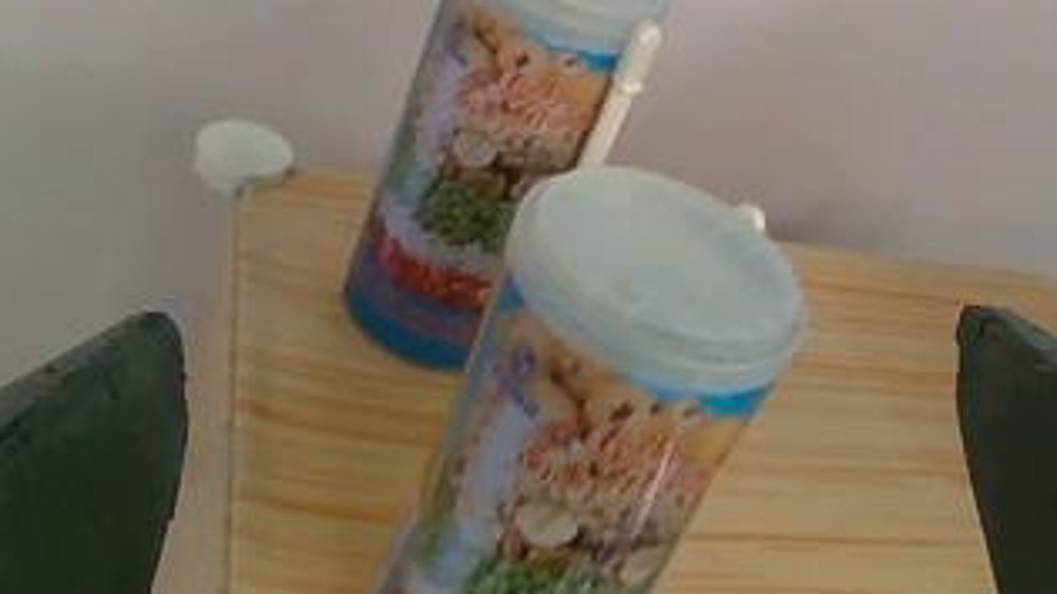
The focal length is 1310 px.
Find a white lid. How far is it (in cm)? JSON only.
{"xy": [639, 266], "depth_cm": 27.0}
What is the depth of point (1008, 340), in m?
0.135
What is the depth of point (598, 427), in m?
0.263
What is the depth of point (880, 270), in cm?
58.2
